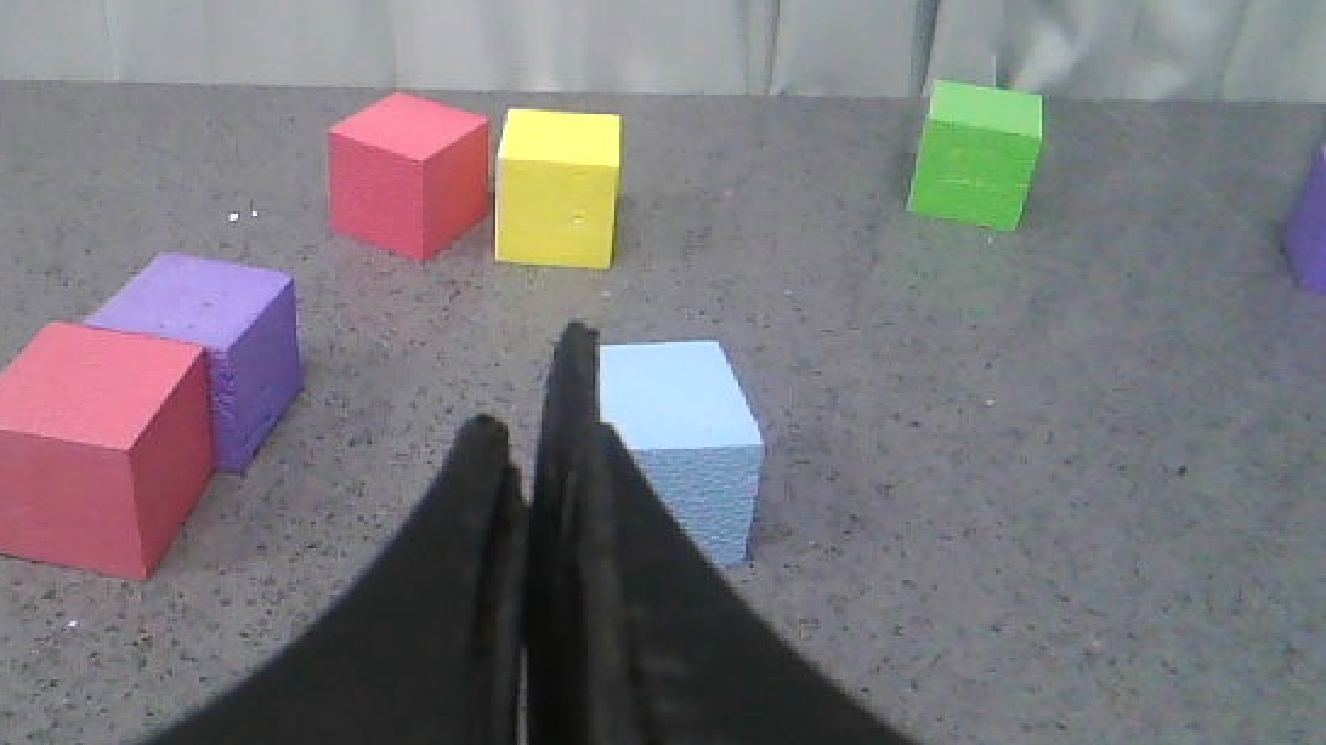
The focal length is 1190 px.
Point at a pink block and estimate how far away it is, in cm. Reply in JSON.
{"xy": [411, 156], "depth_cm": 58.4}
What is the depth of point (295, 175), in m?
0.69
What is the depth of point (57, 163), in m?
0.69
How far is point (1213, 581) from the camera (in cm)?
44.3
